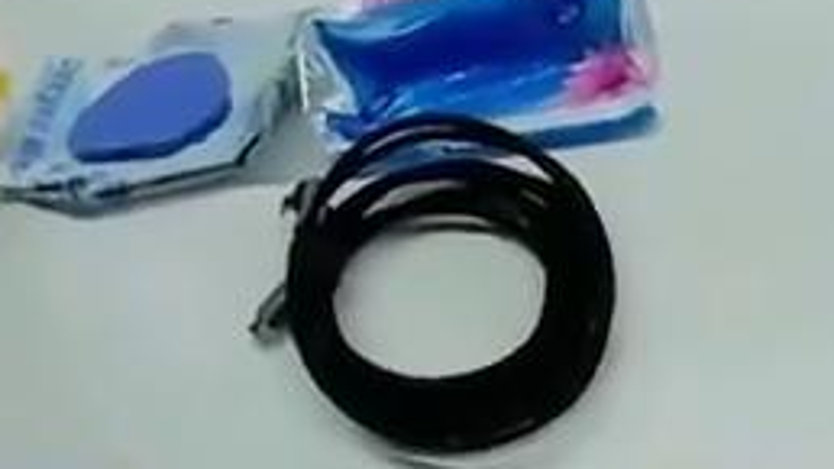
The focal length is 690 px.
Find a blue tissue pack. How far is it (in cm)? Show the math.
Pixel: (541, 50)
Opposite edges: (303, 88), (651, 30)
Apparent span = √((651 − 303)² + (88 − 30)²) = 353 px
True span ≈ 14.1 cm
Depth = focal length × true span ÷ apparent span = 690 × 14.1 ÷ 353 = 27.6 cm
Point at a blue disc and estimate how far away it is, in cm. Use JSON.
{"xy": [166, 105], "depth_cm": 34.2}
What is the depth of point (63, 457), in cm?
22.7
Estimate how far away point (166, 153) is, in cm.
32.1
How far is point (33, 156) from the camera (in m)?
0.370
